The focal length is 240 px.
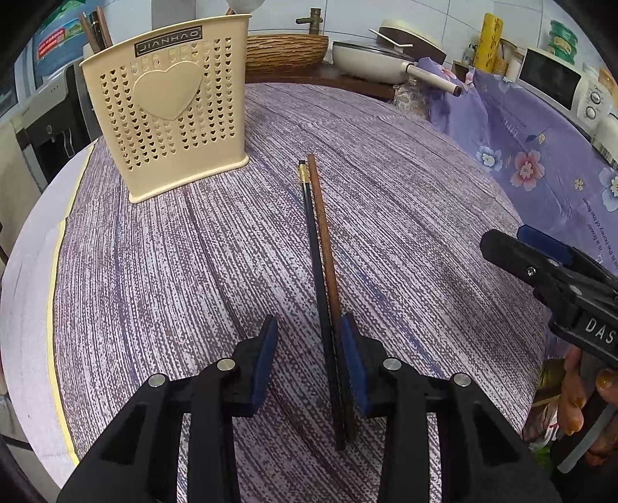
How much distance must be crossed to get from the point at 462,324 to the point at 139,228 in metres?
0.265

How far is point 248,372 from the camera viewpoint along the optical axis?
6.9 centimetres

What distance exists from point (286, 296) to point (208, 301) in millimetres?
48

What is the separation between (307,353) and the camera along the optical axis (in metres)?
0.121

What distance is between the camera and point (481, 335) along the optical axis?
13.1 centimetres

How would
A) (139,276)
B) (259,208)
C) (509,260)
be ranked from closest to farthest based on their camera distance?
(509,260), (139,276), (259,208)

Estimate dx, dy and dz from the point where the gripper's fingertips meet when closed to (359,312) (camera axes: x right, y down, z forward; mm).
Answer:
(30, -3, 8)

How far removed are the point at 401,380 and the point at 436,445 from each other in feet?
0.265

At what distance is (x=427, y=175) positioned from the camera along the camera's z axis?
24.1cm

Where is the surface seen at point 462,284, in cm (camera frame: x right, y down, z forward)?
(11.8, 1.9, 15.6)

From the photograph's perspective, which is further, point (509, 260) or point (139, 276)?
point (139, 276)

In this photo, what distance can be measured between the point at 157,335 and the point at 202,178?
0.155 m

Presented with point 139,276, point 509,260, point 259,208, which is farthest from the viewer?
point 259,208

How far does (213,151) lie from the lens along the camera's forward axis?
0.194 meters

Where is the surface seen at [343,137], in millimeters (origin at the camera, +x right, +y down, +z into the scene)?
(44, -158, 277)

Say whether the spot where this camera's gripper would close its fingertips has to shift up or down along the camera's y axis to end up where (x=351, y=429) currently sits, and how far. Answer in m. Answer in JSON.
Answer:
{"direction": "down", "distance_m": 0.052}

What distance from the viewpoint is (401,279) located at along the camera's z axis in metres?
0.155

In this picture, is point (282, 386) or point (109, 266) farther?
point (109, 266)

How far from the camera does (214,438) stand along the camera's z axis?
0.040 meters

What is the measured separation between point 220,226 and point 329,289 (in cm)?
9.4

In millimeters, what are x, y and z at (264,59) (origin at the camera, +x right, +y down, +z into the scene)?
(-136, -605, 515)

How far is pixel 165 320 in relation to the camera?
0.403ft

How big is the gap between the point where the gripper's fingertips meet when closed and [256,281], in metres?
0.042

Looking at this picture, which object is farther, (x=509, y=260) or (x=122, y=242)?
(x=122, y=242)

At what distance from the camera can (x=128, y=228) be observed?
0.163 metres

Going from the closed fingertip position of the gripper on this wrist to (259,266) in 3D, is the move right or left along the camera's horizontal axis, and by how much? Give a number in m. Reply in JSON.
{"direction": "left", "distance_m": 0.032}

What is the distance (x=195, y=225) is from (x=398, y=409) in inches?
6.94
